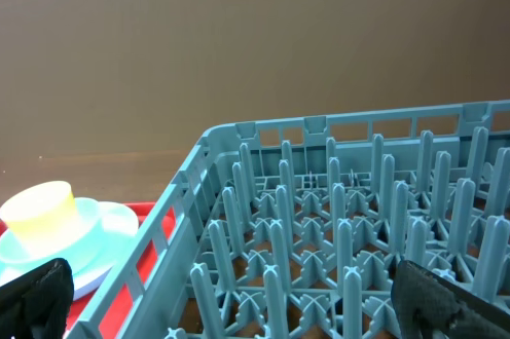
If I crop the image to keep only what lies right of the gripper, will the cup at [37, 214] still be in the crop?
=> no
Which vertical line of a 3x3 composition grid lies farther from the cup at [37, 214]: left or right?
=> right
